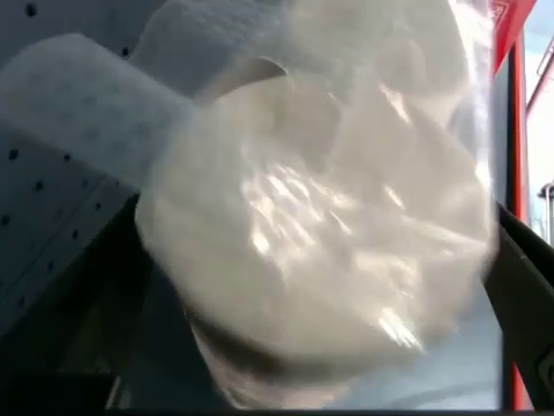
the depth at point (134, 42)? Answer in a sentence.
Measured from the camera, point (134, 42) is 10.5 inches away.
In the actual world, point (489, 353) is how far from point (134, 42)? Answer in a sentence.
The distance separating point (489, 353) and point (134, 42) is roughly 12.4 inches.
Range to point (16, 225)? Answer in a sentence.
Along the camera's viewing axis, point (16, 225) is 8.6 inches out.
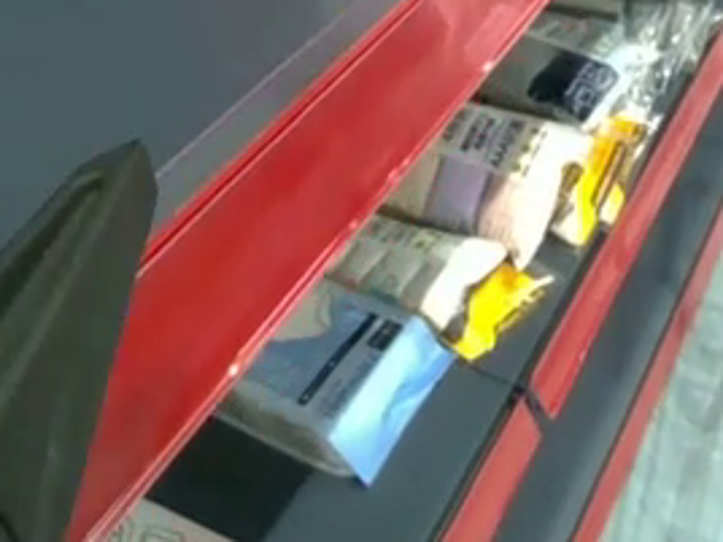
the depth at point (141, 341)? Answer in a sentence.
Measured from the camera, point (141, 341) is 7.6 inches away.
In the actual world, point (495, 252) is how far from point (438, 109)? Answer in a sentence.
The distance separating point (495, 252) and point (438, 109) is roughly 18.3 inches.
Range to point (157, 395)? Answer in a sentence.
Along the camera's viewing axis, point (157, 395) is 7.8 inches out.
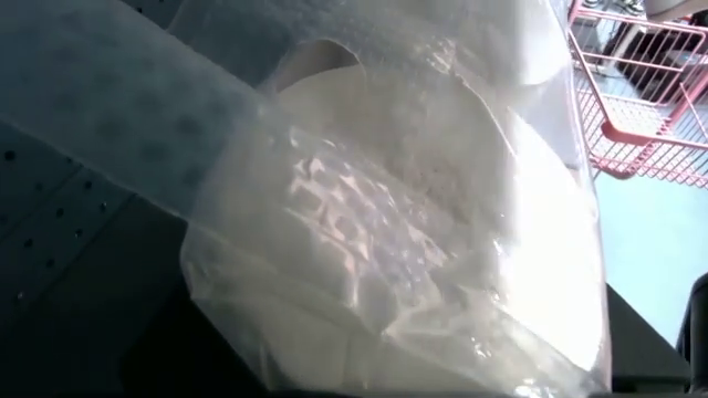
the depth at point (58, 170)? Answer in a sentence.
Measured from the camera, point (58, 170) is 9.3 inches away.
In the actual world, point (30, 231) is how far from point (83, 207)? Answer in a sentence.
The distance separating point (30, 231) and point (83, 207) is roughly 1.5 inches.
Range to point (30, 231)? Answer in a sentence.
Along the camera's viewing axis, point (30, 231) is 9.0 inches out.
